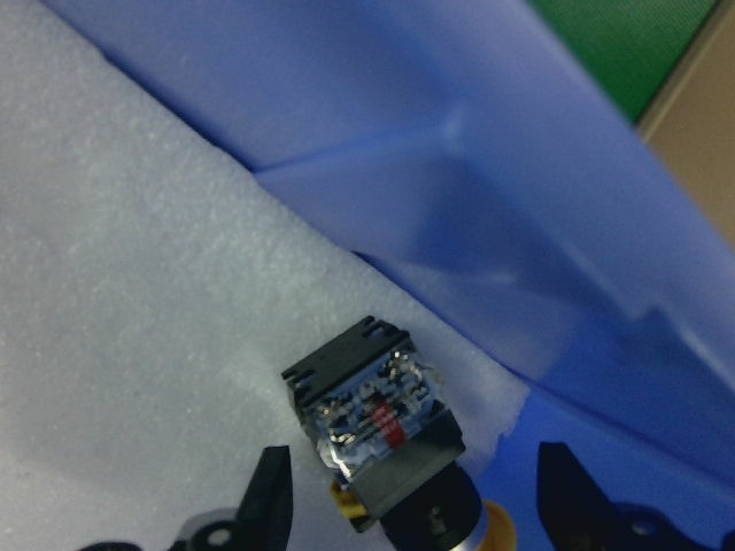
How far is the spot at pixel (462,404) located from the spot at pixel (435,411) in cm? Tell me briefly. Answer: ~4 centimetres
In terms of distance to the camera, which is greater: the spot at pixel (714,346) or the spot at pixel (435,411)? Tell me briefly. Answer: Probably the spot at pixel (435,411).
Which is the more distant of the spot at pixel (681,428) and the spot at pixel (495,426)? Tell me briefly. Answer: Probably the spot at pixel (495,426).
